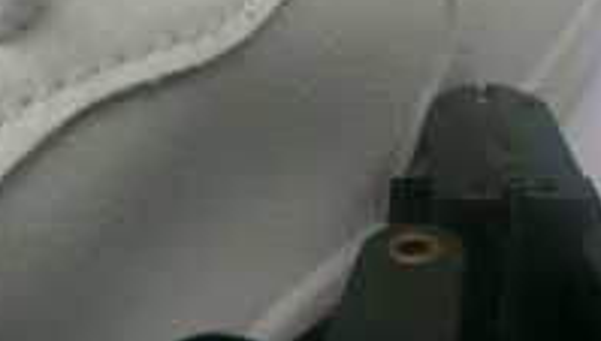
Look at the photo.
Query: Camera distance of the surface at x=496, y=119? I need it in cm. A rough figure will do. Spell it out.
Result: Nine centimetres
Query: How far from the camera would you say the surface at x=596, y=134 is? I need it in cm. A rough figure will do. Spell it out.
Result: Fourteen centimetres
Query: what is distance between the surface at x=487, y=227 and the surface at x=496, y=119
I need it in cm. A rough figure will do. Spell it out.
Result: Two centimetres
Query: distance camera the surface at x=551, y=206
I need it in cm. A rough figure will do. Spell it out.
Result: Seven centimetres
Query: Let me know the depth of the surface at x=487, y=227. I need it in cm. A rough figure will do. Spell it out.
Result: Eight centimetres
